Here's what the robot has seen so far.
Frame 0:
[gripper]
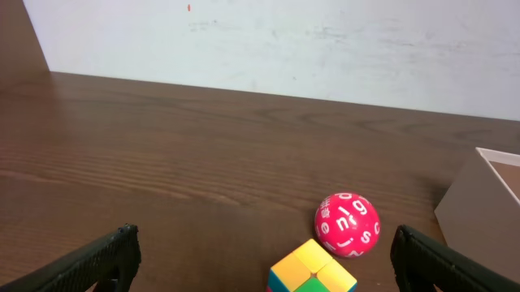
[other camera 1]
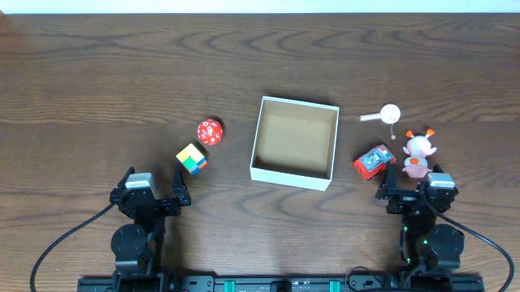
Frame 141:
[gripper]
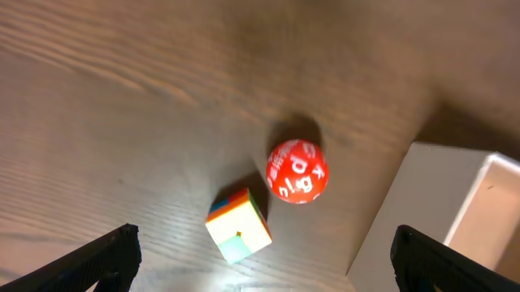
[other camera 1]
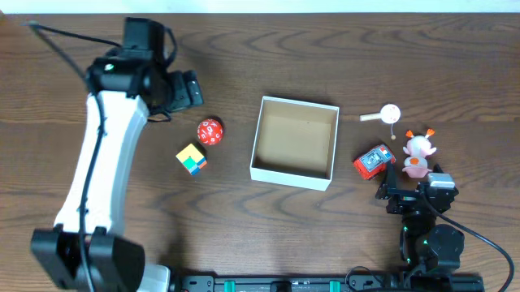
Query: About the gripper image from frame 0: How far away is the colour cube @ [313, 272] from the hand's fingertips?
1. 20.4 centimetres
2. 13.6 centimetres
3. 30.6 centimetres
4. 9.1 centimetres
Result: 2.
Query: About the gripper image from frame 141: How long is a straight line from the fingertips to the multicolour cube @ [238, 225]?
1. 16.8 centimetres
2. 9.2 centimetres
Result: 1.
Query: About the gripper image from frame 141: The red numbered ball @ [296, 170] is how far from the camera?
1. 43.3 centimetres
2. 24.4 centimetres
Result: 2.
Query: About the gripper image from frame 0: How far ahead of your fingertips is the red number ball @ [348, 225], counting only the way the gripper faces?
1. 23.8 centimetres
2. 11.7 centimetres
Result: 2.
